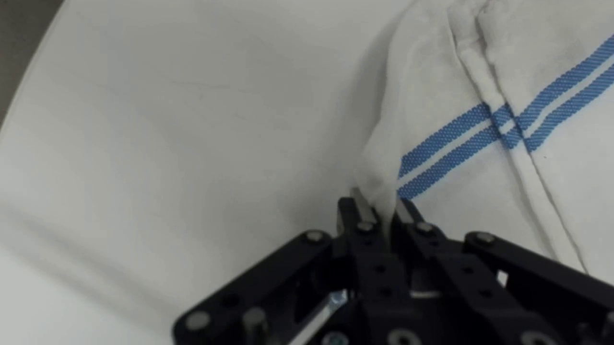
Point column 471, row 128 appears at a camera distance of 7.0 inches.
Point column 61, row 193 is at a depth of 6.7 inches.
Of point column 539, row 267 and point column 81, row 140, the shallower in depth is point column 539, row 267.
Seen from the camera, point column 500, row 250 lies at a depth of 4.6 inches.
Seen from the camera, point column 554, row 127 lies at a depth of 7.4 inches.
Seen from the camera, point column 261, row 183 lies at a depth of 7.3 inches.
